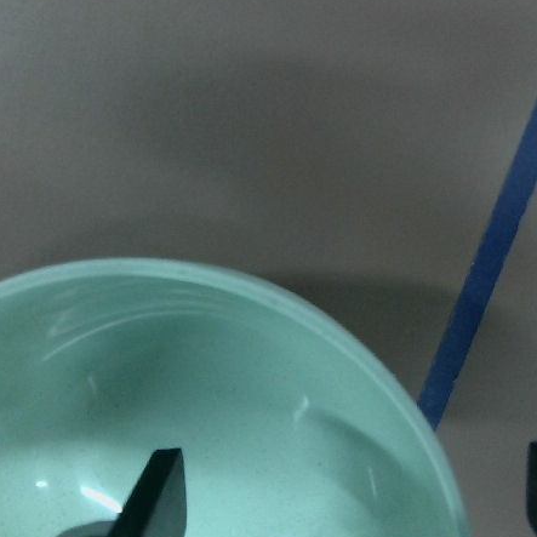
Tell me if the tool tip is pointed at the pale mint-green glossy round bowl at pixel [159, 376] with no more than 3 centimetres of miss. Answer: No
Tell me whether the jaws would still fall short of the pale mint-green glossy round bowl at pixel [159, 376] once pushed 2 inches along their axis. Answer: No
